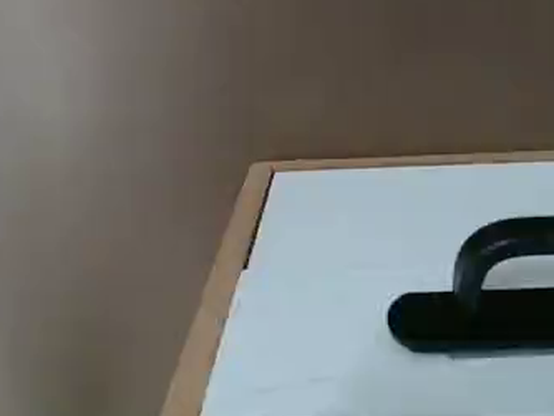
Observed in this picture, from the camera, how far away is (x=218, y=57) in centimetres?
31.9

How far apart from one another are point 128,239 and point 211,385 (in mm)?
194

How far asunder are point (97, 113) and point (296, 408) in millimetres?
214

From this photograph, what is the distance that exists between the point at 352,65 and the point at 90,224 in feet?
0.551

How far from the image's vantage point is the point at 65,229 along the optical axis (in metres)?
0.371

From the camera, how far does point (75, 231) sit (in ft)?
1.215

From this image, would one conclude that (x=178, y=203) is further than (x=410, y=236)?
Yes

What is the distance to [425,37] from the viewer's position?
30.3 centimetres

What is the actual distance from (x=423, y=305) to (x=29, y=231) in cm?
25.3

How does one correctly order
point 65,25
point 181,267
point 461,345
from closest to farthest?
point 461,345 < point 65,25 < point 181,267

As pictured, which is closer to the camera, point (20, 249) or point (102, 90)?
point (102, 90)

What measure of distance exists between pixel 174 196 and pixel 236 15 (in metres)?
0.101

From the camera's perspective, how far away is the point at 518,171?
0.960 ft

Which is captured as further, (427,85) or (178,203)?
(178,203)

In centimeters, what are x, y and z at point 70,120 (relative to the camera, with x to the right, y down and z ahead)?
(-10.3, -4.4, 34.2)

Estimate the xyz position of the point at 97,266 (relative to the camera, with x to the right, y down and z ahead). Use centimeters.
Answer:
(-10.1, 3.4, 37.9)

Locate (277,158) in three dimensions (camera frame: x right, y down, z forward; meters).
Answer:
(0.001, -0.025, 0.338)

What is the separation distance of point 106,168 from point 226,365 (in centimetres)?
18.6

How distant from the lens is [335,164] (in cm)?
32.7

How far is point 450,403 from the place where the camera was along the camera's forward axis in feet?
0.563

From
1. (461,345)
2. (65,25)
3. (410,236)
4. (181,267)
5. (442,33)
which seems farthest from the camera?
(181,267)

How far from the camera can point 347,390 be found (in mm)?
181

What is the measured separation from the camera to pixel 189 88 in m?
0.327
